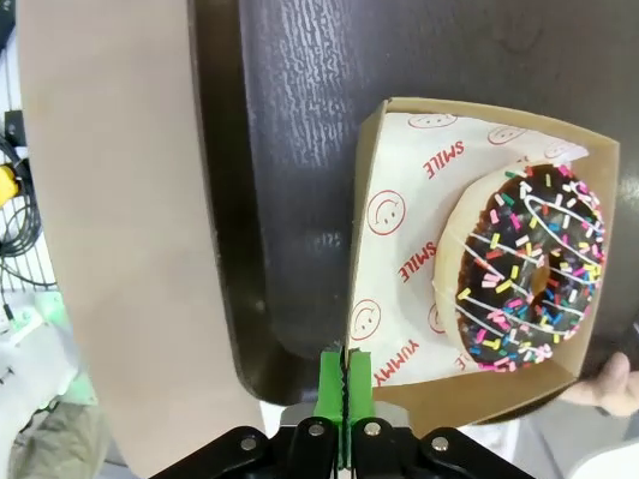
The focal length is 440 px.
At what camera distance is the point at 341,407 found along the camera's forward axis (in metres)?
0.125

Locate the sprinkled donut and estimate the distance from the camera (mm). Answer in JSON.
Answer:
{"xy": [527, 267], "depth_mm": 162}

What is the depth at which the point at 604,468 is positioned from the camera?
0.582 meters

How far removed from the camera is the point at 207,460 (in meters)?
0.097

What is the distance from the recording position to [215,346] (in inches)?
19.74

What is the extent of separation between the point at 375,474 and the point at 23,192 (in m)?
0.709

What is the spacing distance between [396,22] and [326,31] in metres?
0.039

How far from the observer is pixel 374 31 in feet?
0.702

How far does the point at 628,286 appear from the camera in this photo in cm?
25.3

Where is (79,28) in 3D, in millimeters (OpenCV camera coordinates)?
(-263, -235, 389)

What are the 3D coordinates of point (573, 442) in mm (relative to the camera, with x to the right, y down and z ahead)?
(941, 742, 1294)

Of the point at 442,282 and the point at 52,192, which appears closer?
the point at 442,282

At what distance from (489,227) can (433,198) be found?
2.9 centimetres

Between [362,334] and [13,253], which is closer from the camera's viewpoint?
[362,334]

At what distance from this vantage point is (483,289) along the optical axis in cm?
16.3

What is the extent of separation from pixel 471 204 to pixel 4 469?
687 mm

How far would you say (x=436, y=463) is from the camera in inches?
3.72

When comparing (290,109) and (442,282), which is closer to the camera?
(442,282)

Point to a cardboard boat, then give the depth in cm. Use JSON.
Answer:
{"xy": [401, 247], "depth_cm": 17.7}
